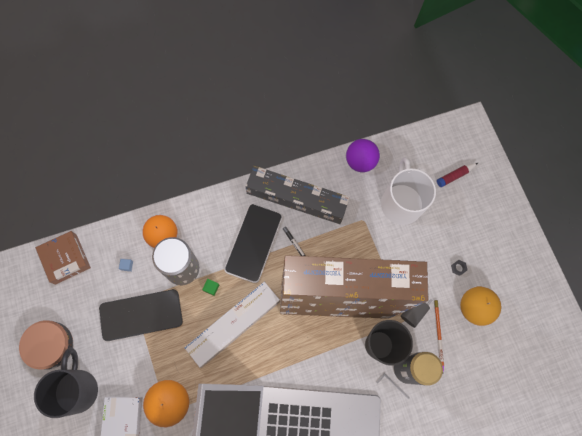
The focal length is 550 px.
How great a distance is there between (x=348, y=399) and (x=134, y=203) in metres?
1.27

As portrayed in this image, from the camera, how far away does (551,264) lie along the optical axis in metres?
1.07

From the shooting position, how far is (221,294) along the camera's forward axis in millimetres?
1032

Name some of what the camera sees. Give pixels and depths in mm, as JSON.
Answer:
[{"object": "mug", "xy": [65, 389], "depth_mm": 974}, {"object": "can", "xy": [44, 344], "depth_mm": 964}, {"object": "nut", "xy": [463, 266], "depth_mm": 1058}, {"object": "block", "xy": [126, 264], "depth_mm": 1023}]

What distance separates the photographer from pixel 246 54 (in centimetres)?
216.7

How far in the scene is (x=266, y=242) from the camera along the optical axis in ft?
3.46

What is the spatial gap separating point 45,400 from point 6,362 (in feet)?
0.42

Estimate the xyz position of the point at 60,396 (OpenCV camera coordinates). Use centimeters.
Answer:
(-40.8, 31.7, 97.1)

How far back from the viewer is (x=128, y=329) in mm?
1001

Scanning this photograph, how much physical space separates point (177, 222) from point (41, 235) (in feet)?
3.60

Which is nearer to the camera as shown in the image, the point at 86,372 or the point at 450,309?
the point at 86,372

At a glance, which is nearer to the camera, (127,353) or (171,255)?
(171,255)

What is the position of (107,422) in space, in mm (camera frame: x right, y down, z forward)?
(-315, 352, 941)

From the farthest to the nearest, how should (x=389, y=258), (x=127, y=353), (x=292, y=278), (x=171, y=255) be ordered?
(x=389, y=258)
(x=127, y=353)
(x=171, y=255)
(x=292, y=278)

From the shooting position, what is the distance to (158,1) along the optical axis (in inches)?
87.37

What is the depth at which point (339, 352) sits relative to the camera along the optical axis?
1.01 meters

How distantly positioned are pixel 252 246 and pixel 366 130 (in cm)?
117.4

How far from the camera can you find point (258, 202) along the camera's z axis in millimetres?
1086
